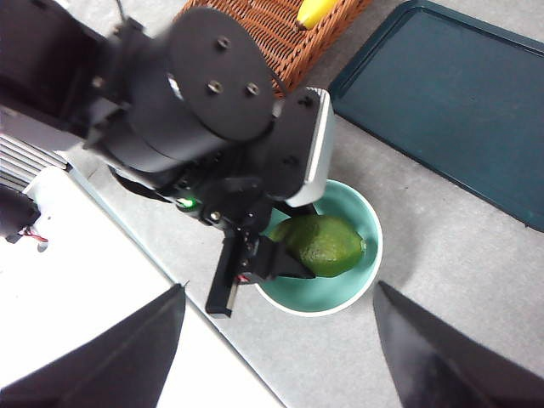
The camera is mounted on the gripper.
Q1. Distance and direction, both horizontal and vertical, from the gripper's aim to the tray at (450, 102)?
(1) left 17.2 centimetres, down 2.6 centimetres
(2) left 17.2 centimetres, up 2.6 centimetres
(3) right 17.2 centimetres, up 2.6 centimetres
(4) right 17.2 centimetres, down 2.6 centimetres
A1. 3

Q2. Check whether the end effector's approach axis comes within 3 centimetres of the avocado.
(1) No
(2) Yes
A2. 1

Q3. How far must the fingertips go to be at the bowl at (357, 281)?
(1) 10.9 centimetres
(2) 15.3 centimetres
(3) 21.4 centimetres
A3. 3

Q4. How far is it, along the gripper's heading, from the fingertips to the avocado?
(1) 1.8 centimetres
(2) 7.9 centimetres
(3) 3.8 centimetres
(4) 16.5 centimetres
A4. 4

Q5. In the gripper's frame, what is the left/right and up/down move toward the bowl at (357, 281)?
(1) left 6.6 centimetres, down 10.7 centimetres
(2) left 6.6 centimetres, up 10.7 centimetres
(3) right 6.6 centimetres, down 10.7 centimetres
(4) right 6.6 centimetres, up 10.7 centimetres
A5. 3

